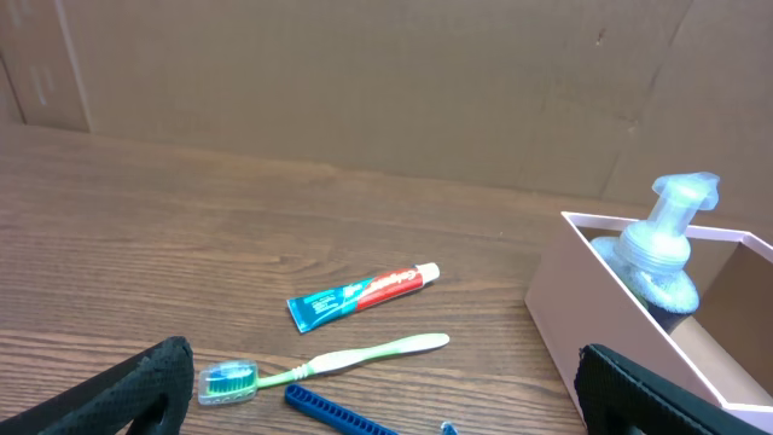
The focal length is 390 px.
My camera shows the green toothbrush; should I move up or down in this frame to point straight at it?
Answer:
down
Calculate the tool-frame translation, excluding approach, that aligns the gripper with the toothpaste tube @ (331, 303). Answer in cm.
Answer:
4.8cm to the left and 13.9cm down
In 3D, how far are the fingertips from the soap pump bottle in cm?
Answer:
about 25.2cm
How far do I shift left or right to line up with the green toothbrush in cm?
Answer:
10.1cm to the left
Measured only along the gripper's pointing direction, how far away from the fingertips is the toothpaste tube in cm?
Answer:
about 19.6cm
